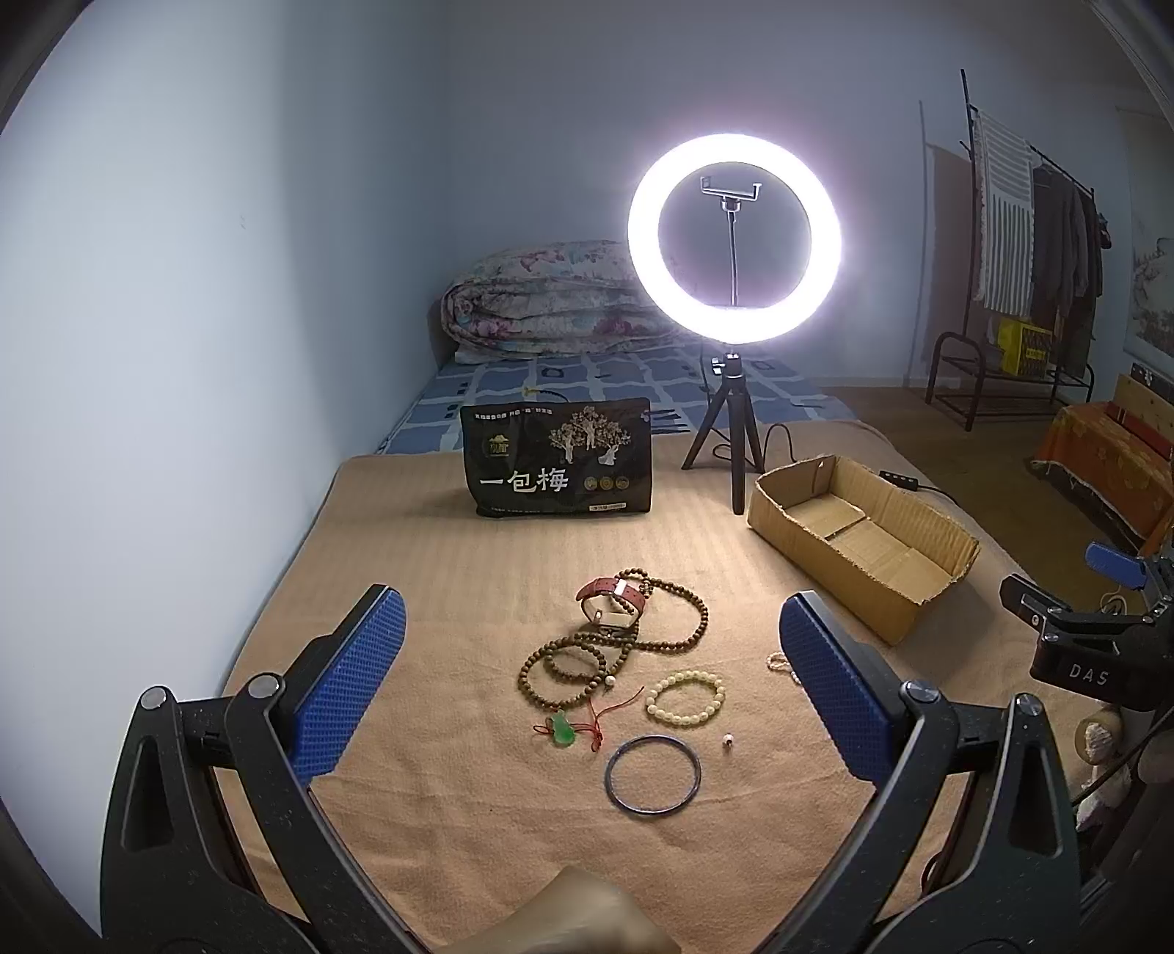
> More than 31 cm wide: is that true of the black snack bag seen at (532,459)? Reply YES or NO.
NO
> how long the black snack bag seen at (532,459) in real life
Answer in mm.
It's about 232 mm long.
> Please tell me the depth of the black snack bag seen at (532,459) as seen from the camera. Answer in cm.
Its depth is about 55.5 cm.
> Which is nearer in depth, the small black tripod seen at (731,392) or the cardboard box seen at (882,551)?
Pretty sure it's the cardboard box.
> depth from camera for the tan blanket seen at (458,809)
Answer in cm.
24.7 cm.
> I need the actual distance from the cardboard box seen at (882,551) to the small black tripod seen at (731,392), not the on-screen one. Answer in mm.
~281 mm
